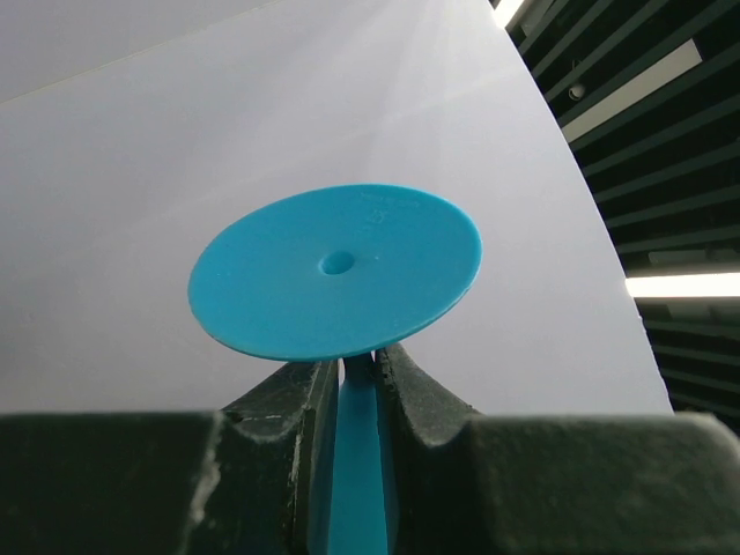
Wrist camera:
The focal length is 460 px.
[request] closer to camera: the surface at <357, 422> or the surface at <629, 84>?
[reply] surface at <357, 422>
[request] What's the range from the camera to the surface at <79, 102>? Use meters. No need to be exact. Leave out the unit.
[reply] 0.7
[request] In this image, which is closer: the surface at <305, 485> or the surface at <649, 192>?
[reply] surface at <305, 485>
[request] Please identify which of the surface at <679, 246> and the surface at <725, 134> is nearest the camera.
[reply] surface at <725, 134>
[request] Between the surface at <649, 192> and the surface at <679, 246>, how far is it? Use meters. No need to be exact. Leave out the unit.
[reply] 0.3
